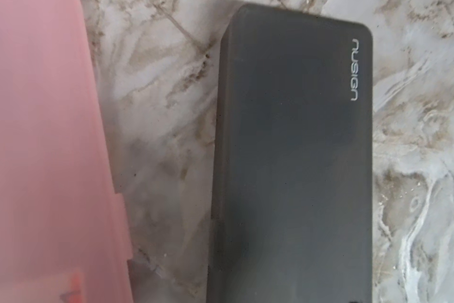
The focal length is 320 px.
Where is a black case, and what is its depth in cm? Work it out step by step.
Location: (292, 192)
Opposite edges: (212, 210), (372, 219)
Apparent size = sqrt((372 - 212)^2 + (219 - 210)^2) = 160 px
Real size ≈ 7.1 cm
Distance = focal length * real size / apparent size = 320 * 7.1 / 160 = 14.2 cm
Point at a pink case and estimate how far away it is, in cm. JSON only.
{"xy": [16, 211], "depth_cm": 11.9}
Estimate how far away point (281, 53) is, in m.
0.140
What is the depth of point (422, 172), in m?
0.178
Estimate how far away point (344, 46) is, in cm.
14.6
